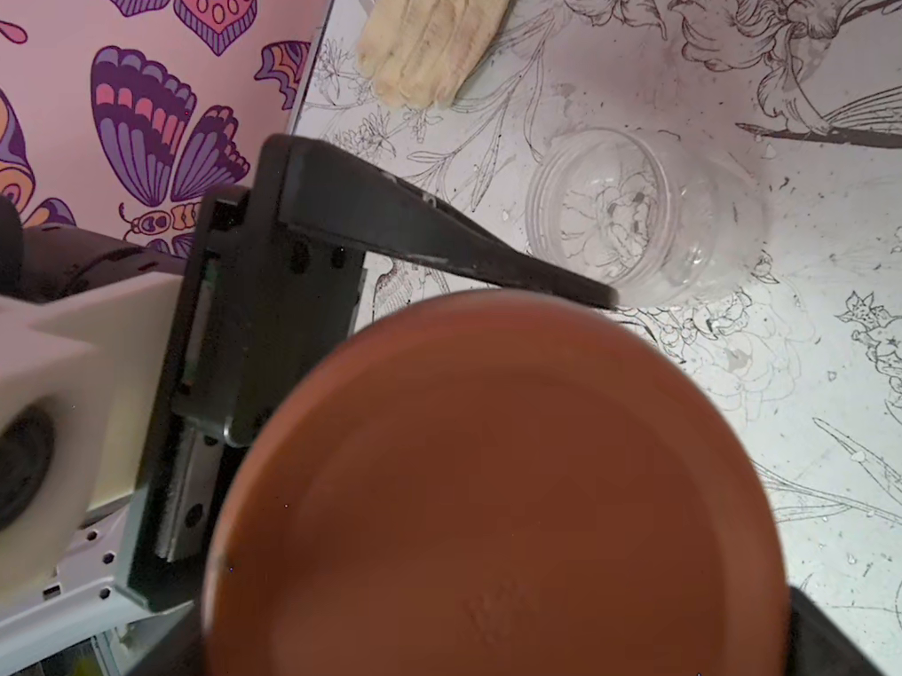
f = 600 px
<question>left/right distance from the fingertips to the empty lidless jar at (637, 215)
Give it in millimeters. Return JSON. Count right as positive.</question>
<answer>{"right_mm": 52}</answer>
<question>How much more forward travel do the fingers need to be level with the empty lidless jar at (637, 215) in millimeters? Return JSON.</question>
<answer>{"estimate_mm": 154}</answer>
